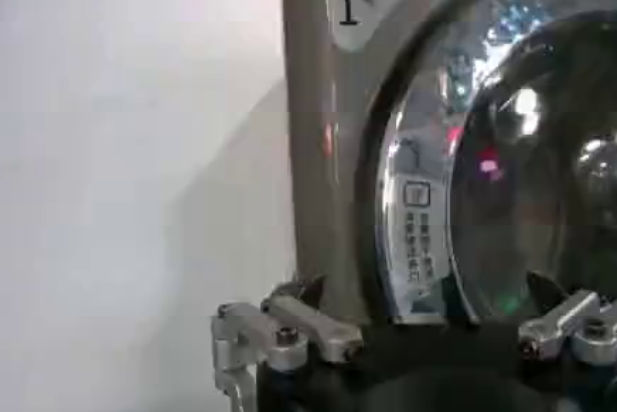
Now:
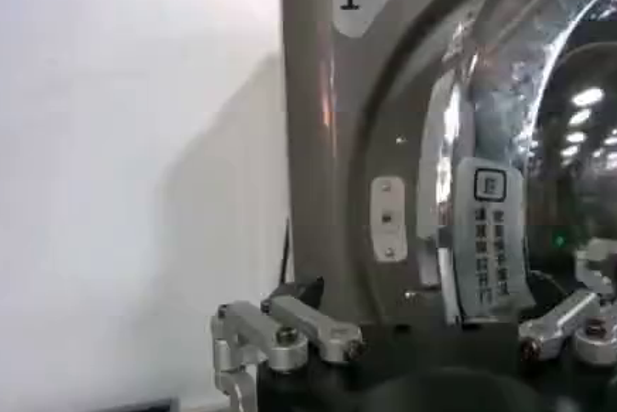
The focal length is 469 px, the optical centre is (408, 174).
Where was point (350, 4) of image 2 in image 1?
[348, 20]
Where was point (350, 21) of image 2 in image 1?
[349, 36]
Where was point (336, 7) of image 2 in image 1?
[335, 23]
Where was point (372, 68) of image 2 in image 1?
[372, 81]
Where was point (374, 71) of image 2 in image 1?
[373, 84]
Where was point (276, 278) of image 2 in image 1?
hidden
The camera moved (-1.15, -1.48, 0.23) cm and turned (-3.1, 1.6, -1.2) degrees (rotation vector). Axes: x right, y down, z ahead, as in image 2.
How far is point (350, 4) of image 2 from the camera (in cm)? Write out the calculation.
Same point in image 1: (348, 20)
Lens distortion: small
With the camera's turn undone = (348, 20) rotated by (3.1, -1.6, 1.2) degrees = (337, -11)
Disparity in y = -11 − 4 = -15 px
Pixels from centre = -11 − 174 = -185 px
Depth = (focal length × move down − pixels from centre × move ahead) / disparity = (469 × (-1.48) − (-185) × 0.23) / (-15) = (-694.12 − (-42.55)) / (-15) = -651.57 / (-15) = 43.4 cm
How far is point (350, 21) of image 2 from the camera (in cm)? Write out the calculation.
Same point in image 1: (349, 36)
Lens distortion: small
With the camera's turn undone = (349, 36) rotated by (3.1, -1.6, 1.2) degrees = (338, 6)
Disparity in y = 6 − 21 = -15 px
Pixels from centre = 6 − 174 = -168 px
Depth = (focal length × move down − pixels from centre × move ahead) / disparity = (469 × (-1.48) − (-168) × 0.23) / (-15) = (-694.12 − (-38.64)) / (-15) = -655.48 / (-15) = 43.7 cm
